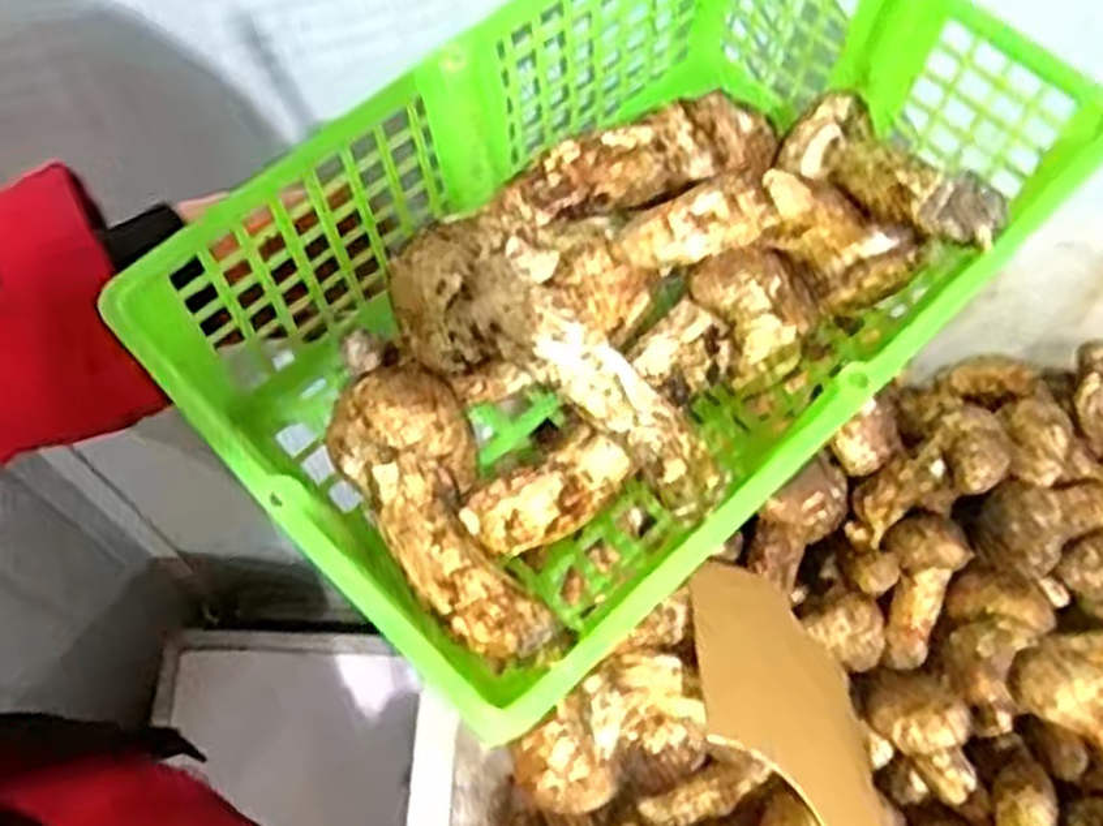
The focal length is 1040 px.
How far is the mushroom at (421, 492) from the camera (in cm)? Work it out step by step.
Endpoints: (365, 374), (541, 657)
True span ≈ 12.2 cm
Apparent span = √((541 − 365)² + (657 − 374)²) = 333 px
Distance from the camera = focal length × true span / apparent span = 1040 × 12.2 / 333 = 38.1 cm
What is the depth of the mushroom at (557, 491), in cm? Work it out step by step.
Endpoints: (475, 539), (625, 451)
True span ≈ 6.9 cm
Apparent span = √((625 − 475)² + (539 − 451)²) = 174 px
Distance from the camera = focal length × true span / apparent span = 1040 × 6.9 / 174 = 41.2 cm
